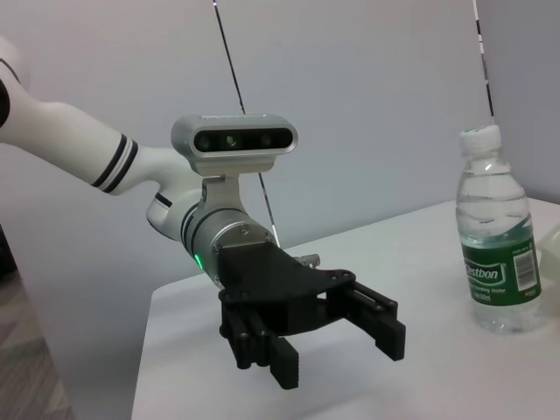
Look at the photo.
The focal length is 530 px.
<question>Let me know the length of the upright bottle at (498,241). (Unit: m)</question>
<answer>About 0.179 m.</answer>
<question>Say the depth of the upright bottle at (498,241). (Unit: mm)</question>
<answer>About 442 mm.</answer>
